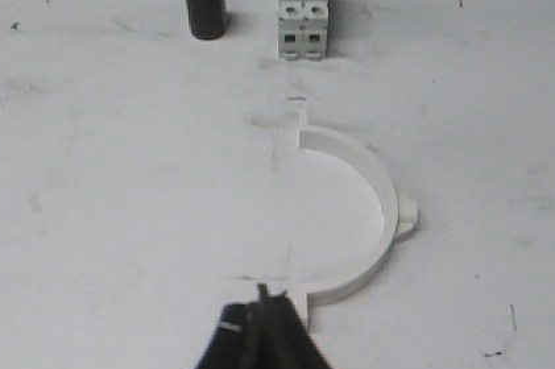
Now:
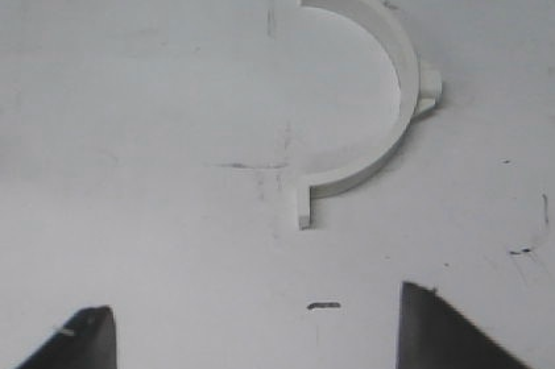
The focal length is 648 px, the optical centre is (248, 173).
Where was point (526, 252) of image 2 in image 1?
[498, 354]
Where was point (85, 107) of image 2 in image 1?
[116, 229]
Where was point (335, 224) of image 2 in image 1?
[330, 328]
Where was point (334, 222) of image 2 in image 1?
[329, 326]
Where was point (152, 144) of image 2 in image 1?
[172, 260]
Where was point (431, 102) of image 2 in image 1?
[409, 226]
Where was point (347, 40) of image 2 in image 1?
[338, 175]
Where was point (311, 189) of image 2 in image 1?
[309, 297]
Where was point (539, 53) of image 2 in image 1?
[499, 187]
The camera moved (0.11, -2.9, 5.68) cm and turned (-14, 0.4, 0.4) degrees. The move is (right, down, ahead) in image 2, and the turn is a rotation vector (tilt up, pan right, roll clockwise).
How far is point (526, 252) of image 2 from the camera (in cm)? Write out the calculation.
Same point in image 1: (498, 354)
Lens distortion: small
Without the rotation = (498, 354) rotated by (14, -0.4, -0.4) degrees = (485, 189)
Parallax in y = 189 - 252 = -63 px
Pixels from centre = 189 - 173 = 16 px
Depth = (focal length × move down - pixels from centre × move ahead) / parallax = (648 × (-2.9) - 16 × 5.68) / (-63) = (-1879.2 - 90.88) / (-63) = -1970.08 / (-63) = 31.3 cm
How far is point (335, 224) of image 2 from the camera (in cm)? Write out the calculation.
Same point in image 1: (330, 328)
Lens distortion: small
Without the rotation = (330, 328) rotated by (14, -0.4, -0.4) degrees = (324, 166)
Parallax in y = 166 - 224 = -58 px
Pixels from centre = 166 - 173 = -7 px
Depth = (focal length × move down - pixels from centre × move ahead) / parallax = (648 × (-2.9) - (-7) × 5.68) / (-58) = (-1879.2 - (-39.76)) / (-58) = -1839.44 / (-58) = 31.7 cm
